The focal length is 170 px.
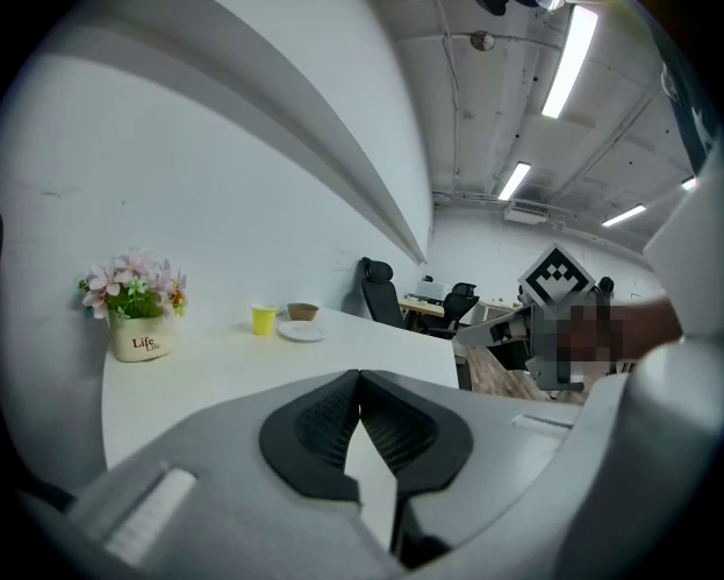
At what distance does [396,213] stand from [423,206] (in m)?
1.354

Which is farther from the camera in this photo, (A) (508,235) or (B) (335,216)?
(A) (508,235)

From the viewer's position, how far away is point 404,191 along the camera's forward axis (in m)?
1.314

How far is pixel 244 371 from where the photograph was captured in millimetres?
277

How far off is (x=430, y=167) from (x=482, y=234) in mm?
2285

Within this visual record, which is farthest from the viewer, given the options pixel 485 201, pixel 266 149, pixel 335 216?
pixel 485 201

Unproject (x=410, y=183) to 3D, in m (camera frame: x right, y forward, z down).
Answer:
(0.475, 1.496, -1.027)

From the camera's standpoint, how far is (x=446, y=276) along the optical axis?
4.314m

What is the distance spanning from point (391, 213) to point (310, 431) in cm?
148.6

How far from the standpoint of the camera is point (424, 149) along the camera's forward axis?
7.200 feet

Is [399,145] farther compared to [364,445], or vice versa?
[399,145]

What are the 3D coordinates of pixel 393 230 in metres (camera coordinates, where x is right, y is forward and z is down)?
(0.312, 1.664, -0.586)

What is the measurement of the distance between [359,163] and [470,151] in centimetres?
317.7

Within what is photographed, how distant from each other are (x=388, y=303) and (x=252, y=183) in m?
1.021

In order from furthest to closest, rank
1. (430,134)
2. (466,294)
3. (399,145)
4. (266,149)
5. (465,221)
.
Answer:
1. (465,221)
2. (430,134)
3. (466,294)
4. (399,145)
5. (266,149)

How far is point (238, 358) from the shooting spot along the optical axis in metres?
0.308

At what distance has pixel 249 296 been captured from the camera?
48.6 cm

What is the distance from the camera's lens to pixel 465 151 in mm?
2396

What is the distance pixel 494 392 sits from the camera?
1.447 metres

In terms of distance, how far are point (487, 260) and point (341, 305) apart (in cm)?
453.9

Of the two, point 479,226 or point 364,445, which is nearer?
point 364,445

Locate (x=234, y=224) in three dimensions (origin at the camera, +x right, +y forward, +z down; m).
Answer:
(-0.350, 0.397, -0.178)

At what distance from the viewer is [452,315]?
197.3 cm
